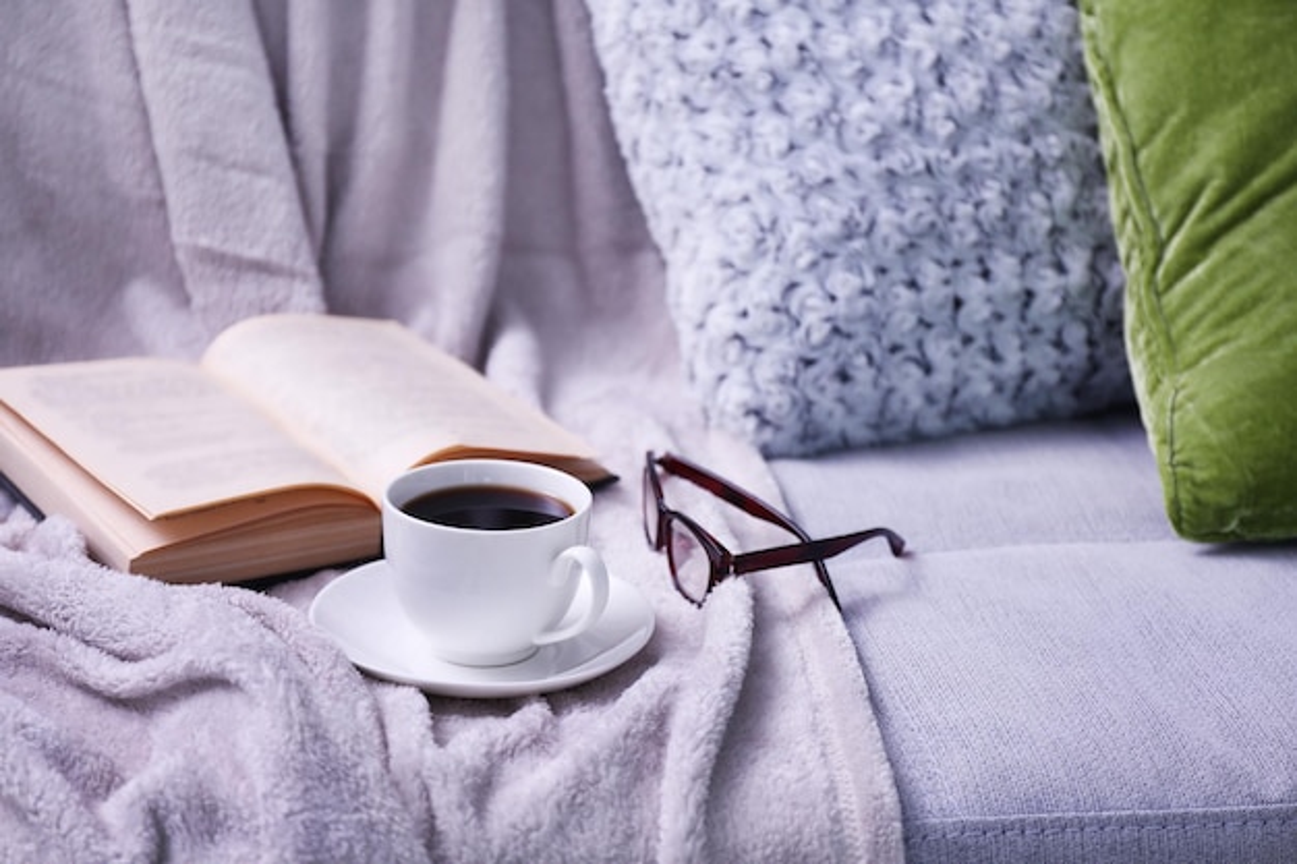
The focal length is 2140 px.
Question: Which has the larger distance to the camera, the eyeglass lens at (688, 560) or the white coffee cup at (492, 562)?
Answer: eyeglass lens

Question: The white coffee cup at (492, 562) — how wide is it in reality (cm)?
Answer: 8.5

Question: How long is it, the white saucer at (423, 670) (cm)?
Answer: 13.4

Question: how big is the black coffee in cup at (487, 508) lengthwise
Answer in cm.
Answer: 7.1

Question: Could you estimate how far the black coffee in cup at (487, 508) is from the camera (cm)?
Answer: 88.6

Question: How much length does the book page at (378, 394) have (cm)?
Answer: 19.9

